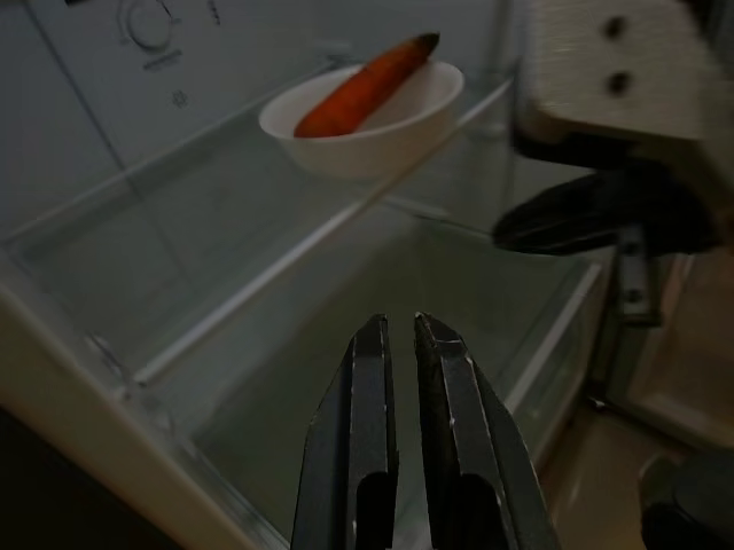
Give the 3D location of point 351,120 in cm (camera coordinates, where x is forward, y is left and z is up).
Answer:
(33.3, 1.3, 11.3)

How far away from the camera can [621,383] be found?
0.621m

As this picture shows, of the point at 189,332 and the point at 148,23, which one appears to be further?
the point at 148,23

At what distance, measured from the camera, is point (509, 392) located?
0.425 m

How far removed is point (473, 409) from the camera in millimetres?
74

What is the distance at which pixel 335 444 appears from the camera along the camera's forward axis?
7.0 cm

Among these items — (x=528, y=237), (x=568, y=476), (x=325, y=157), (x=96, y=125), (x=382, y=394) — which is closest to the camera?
(x=382, y=394)

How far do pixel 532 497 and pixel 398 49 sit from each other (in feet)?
1.154

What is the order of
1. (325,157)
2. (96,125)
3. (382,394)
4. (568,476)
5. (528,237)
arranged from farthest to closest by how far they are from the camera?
(568,476) > (96,125) > (325,157) > (528,237) > (382,394)

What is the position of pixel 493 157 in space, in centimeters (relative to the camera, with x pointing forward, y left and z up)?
(51.9, -14.0, 13.4)

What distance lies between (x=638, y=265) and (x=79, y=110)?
1.451 ft

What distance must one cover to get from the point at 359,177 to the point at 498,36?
0.225 metres

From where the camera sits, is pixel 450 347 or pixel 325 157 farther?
pixel 325 157

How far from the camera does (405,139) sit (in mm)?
319

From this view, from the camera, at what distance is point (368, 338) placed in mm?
89

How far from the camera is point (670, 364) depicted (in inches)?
21.59

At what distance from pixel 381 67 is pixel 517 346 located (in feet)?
0.981

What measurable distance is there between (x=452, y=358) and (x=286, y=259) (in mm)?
211

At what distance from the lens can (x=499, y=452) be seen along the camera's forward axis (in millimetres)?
69

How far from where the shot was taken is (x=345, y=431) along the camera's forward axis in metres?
0.071

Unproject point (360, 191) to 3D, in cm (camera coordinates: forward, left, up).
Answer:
(33.8, 0.6, 6.2)

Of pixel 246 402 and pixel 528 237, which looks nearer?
pixel 528 237
